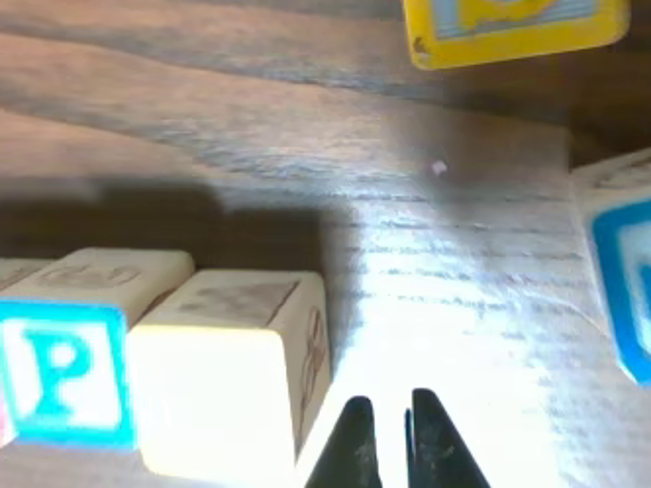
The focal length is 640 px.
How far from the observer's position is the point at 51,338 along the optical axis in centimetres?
12.5

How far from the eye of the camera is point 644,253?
9.1 cm

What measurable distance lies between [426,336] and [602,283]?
0.164 feet

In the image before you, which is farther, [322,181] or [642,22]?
[322,181]

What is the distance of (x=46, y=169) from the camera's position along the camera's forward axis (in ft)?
0.489

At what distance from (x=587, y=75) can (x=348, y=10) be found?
0.154ft

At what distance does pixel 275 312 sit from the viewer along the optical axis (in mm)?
121

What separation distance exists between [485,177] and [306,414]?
0.192 feet

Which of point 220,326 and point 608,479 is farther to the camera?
point 608,479

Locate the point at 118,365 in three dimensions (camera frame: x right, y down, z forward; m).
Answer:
(-0.038, 0.023, 0.123)

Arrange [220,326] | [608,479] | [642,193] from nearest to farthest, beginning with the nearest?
1. [642,193]
2. [220,326]
3. [608,479]

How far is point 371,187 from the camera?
13.1 cm

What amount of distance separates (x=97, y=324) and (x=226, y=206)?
3.6cm

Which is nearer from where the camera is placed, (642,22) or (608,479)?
(642,22)

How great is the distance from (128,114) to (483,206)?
7.8 centimetres

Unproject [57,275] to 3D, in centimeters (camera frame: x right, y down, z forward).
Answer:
(-5.6, 0.6, 13.8)

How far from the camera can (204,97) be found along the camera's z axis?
134mm

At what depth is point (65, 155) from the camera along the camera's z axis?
5.78 inches

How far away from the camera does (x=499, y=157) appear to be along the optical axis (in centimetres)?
12.2

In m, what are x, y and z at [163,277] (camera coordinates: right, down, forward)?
(-0.033, 0.007, 0.136)

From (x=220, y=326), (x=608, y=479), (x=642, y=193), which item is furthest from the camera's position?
(x=608, y=479)

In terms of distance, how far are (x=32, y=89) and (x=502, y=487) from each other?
13.8cm

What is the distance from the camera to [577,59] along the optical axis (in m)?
0.113
